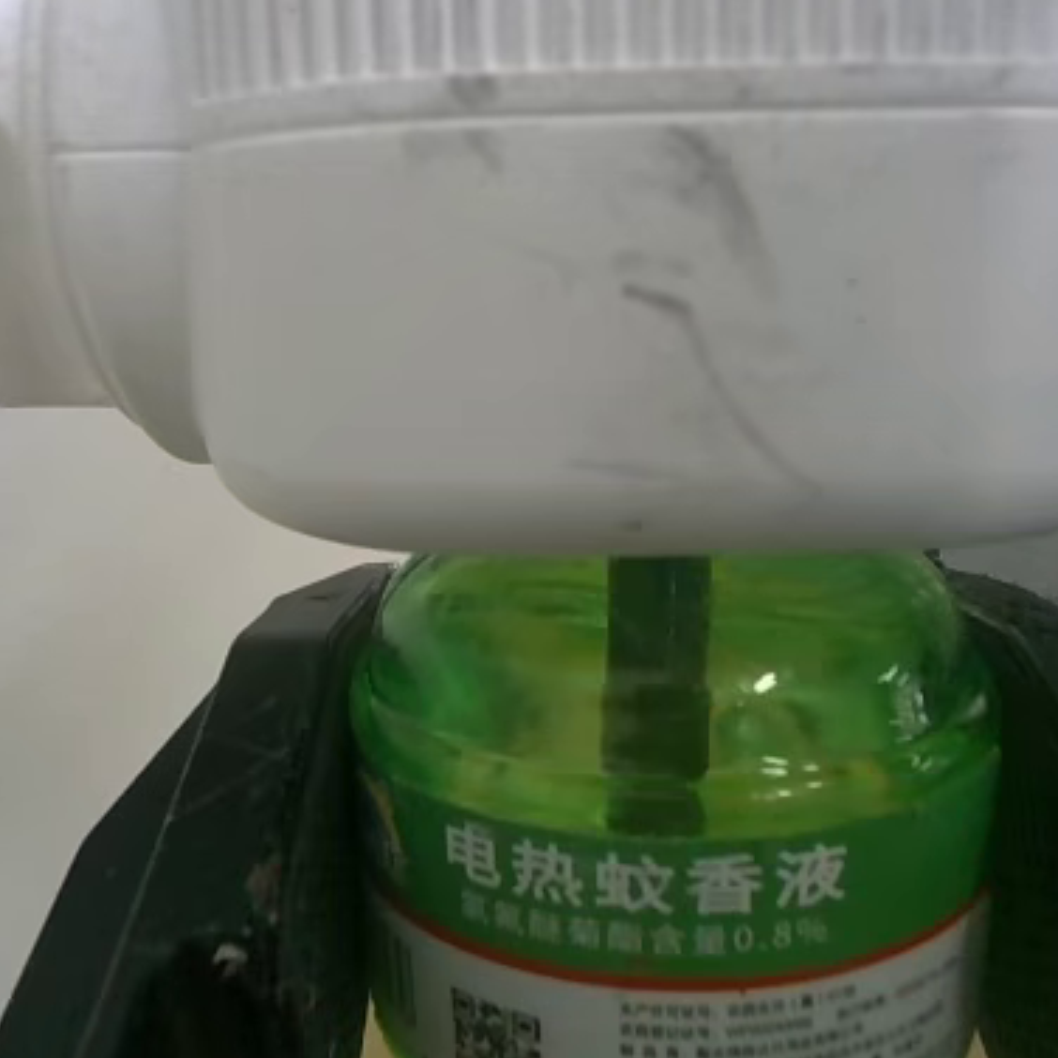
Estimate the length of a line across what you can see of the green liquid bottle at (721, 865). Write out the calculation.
Real size ≈ 3.7 cm
Edge pixels: (371, 868), (981, 864)
Size in pixels = sqrt((981 - 371)^2 + (868 - 864)^2) = 610 px
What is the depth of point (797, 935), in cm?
6.1
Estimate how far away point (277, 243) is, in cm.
5.3
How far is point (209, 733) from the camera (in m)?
0.07
